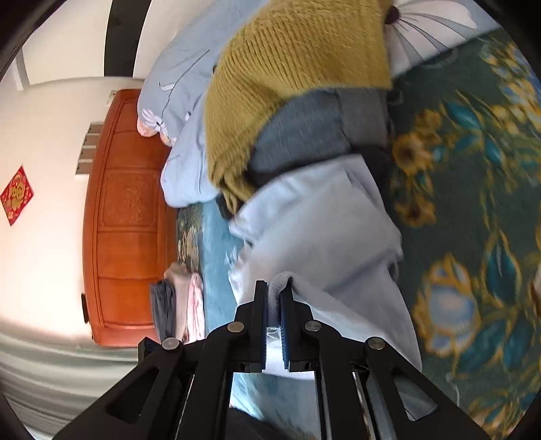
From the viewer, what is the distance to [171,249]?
1.115 metres

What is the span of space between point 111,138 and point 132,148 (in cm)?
19.9

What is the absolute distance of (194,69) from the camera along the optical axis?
552 millimetres

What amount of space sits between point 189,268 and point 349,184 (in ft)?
2.868

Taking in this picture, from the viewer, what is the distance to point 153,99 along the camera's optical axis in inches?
26.62

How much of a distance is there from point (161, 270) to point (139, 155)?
0.730m

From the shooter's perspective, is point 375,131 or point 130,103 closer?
point 375,131

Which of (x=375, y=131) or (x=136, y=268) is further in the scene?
(x=136, y=268)

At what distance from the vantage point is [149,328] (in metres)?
0.982

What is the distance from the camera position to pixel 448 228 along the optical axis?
129 millimetres

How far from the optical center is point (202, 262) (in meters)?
0.713

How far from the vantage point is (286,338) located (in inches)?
2.91

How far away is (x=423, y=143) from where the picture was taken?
0.468ft

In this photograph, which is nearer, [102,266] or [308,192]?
[308,192]

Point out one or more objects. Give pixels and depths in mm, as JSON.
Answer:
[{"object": "wooden headboard", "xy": [125, 217], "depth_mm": 986}, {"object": "sweater", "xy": [291, 85], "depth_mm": 130}]

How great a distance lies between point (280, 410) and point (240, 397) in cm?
23.1

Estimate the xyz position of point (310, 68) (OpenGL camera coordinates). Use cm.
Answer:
(3.0, 12.0, -11.4)

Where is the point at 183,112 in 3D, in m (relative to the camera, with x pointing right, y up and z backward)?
(-0.361, 0.496, -0.701)
